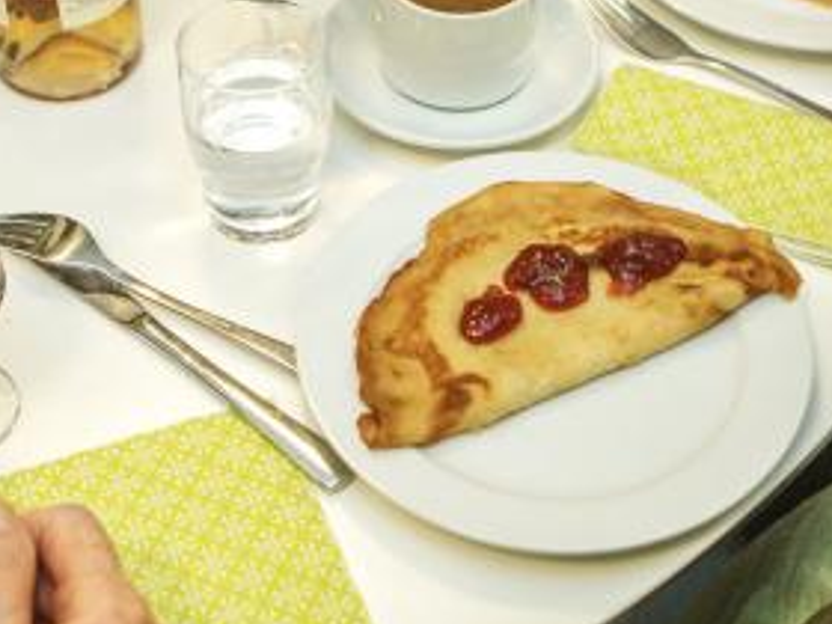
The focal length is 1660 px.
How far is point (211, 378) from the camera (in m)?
1.088
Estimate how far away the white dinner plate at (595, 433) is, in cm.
105.2
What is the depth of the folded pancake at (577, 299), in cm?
109.9
